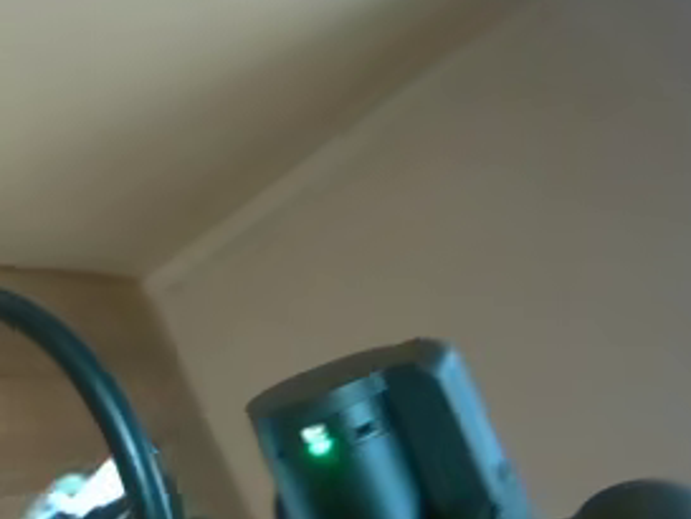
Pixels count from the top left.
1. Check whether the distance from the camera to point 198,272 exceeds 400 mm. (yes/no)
Yes
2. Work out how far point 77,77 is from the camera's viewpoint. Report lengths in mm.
Looks like 638 mm.
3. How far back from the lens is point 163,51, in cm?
Somewhere near 67.3 cm.
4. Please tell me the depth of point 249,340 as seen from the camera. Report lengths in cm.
About 100.5 cm.
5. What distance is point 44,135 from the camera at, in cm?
Estimated at 67.9 cm.
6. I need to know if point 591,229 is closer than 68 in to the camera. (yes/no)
Yes
